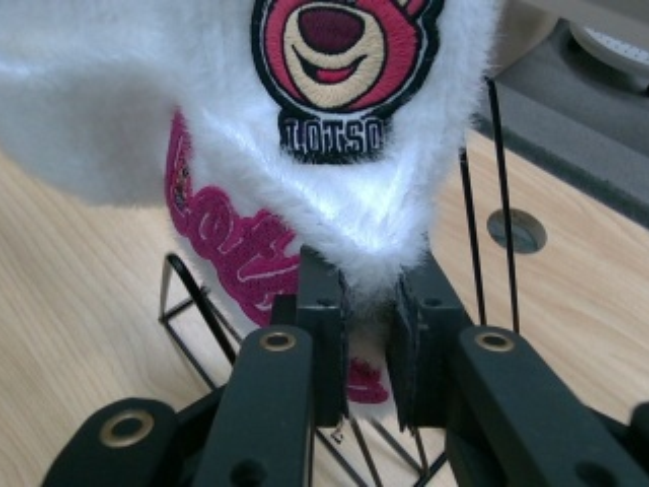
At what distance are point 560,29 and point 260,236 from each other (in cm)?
208.7

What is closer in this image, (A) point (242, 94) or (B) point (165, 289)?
(A) point (242, 94)

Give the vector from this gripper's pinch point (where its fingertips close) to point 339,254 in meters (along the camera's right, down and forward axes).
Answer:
(-0.005, -0.006, -0.020)

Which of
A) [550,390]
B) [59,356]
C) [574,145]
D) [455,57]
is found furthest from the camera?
[574,145]

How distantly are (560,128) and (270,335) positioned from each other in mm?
1547

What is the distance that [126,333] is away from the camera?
0.982 feet

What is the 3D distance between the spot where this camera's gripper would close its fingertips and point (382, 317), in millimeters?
19

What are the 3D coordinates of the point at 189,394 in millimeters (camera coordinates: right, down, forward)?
(-85, 95, 276)

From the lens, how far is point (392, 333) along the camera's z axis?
0.308ft

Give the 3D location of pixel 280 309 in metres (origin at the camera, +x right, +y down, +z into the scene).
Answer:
(-0.009, 0.013, 0.089)

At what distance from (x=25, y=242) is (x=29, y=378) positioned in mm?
117

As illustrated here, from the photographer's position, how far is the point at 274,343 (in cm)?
7.1

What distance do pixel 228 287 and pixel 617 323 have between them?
31.5cm

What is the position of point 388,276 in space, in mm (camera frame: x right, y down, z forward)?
(13, 7, 92)

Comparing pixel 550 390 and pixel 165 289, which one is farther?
pixel 165 289

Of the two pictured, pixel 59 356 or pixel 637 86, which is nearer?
pixel 59 356

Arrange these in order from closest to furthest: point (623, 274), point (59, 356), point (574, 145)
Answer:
point (59, 356), point (623, 274), point (574, 145)

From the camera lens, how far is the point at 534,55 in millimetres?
1621

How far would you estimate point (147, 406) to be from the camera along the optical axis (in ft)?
0.197

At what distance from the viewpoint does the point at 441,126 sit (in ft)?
0.301

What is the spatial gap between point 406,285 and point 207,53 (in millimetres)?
64

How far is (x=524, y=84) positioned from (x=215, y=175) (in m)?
1.668

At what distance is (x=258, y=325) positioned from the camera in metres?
0.116

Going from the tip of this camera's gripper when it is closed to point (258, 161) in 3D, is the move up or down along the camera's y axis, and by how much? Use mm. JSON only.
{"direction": "up", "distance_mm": 26}

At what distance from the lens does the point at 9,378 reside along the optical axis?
0.910 feet

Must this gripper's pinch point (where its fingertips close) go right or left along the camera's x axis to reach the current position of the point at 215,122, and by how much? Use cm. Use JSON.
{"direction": "left", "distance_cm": 3.2}

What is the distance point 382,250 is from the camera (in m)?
0.091
